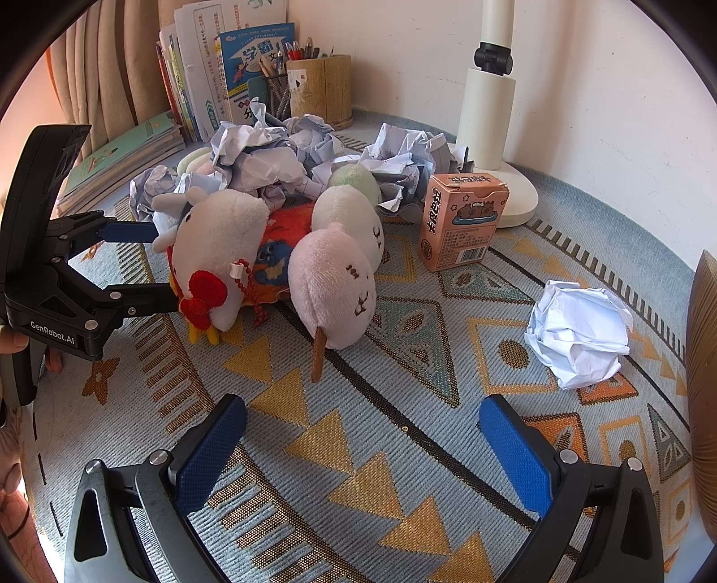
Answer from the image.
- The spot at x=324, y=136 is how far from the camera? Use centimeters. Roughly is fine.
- About 20 centimeters
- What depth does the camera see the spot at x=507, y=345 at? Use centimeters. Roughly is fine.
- About 13 centimeters
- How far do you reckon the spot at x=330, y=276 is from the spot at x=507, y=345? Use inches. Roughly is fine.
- About 4 inches
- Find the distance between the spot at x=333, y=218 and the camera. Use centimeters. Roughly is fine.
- About 11 centimeters
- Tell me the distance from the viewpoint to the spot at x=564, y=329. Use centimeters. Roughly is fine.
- About 10 centimeters
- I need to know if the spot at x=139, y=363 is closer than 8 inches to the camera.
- Yes
